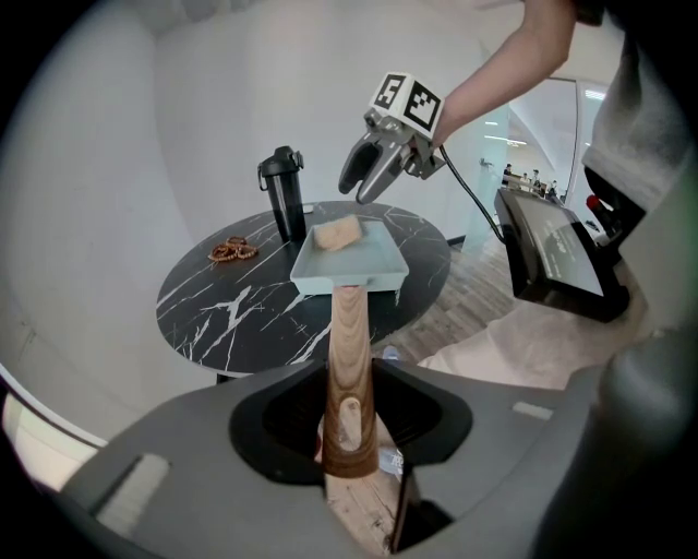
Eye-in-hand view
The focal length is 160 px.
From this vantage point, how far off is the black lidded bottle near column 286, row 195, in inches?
13.2 in
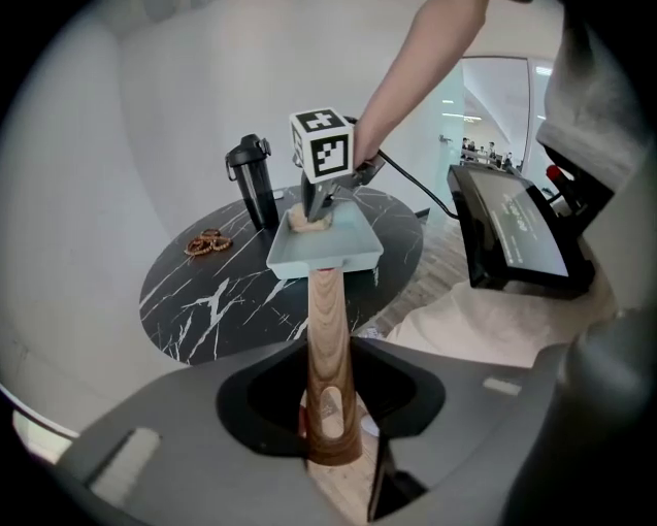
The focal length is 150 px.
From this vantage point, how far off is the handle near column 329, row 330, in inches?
4.1 in
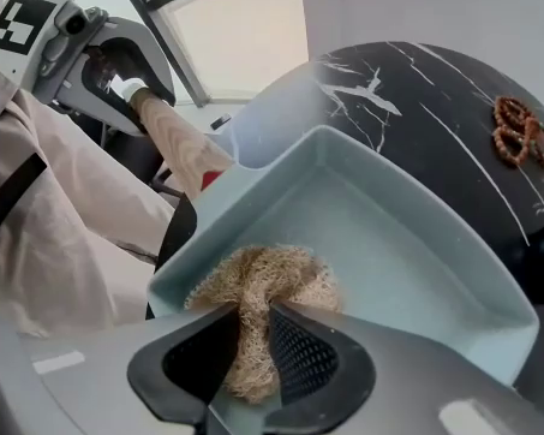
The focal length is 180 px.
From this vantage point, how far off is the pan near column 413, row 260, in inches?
4.2 in
